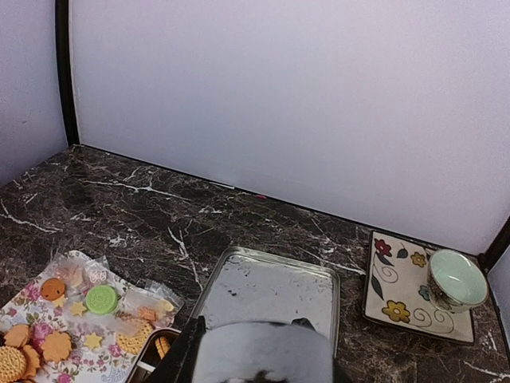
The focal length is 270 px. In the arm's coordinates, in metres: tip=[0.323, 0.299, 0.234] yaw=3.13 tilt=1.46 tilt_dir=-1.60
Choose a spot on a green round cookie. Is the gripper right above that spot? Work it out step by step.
Green round cookie: pixel (101, 297)
Going straight down, the gripper lands at: (248, 330)
Offset right in the image: about -0.171 m
Offset up in the image: about 0.136 m
Image right, in the arm's axes = (cos(yaw), sin(yaw)) = (cos(3.13), sin(3.13)) = (-1.000, 0.012)
Image up, in the arm's axes = (-sin(yaw), cos(yaw)) = (-0.012, -1.000)
Move = offset right * image right + offset up * image up = -0.171 * (-1.000, 0.012) + 0.136 * (-0.012, -1.000) = (0.169, -0.138) m
Goal = tip + move = (0.323, 0.299) + (0.169, -0.138) = (0.492, 0.161) m
Length of the move = sqrt(0.169^2 + (-0.138)^2) = 0.218 m
Lined up (within 0.02 m)? 0.218 >= 0.02, so no
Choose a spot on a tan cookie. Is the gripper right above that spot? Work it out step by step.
Tan cookie: pixel (56, 347)
Going straight down, the gripper lands at: (248, 330)
Offset right in the image: about -0.200 m
Offset up in the image: about 0.045 m (measured parallel to the ground, though from here the point appears below the landing spot)
Image right, in the arm's axes = (cos(yaw), sin(yaw)) = (cos(3.13), sin(3.13)) = (-1.000, 0.012)
Image up, in the arm's axes = (-sin(yaw), cos(yaw)) = (-0.012, -1.000)
Move = offset right * image right + offset up * image up = -0.200 * (-1.000, 0.012) + 0.045 * (-0.012, -1.000) = (0.199, -0.047) m
Goal = tip + move = (0.323, 0.299) + (0.199, -0.047) = (0.522, 0.252) m
Length of the move = sqrt(0.199^2 + (-0.047)^2) = 0.204 m
Lined up (within 0.02 m)? 0.204 >= 0.02, so no
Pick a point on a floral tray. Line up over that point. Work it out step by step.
Floral tray: pixel (397, 299)
Going straight down, the gripper lands at: (248, 330)
Offset right in the image: about 0.258 m
Offset up in the image: about 0.165 m
Image right, in the arm's axes = (cos(yaw), sin(yaw)) = (cos(3.13), sin(3.13)) = (-1.000, 0.012)
Image up, in the arm's axes = (-sin(yaw), cos(yaw)) = (-0.012, -1.000)
Move = offset right * image right + offset up * image up = 0.258 * (-1.000, 0.012) + 0.165 * (-0.012, -1.000) = (-0.260, -0.162) m
Goal = tip + move = (0.323, 0.299) + (-0.260, -0.162) = (0.063, 0.137) m
Length of the move = sqrt((-0.260)^2 + (-0.162)^2) = 0.306 m
Lined up before the move (within 0.02 m)? 0.306 >= 0.02, so no
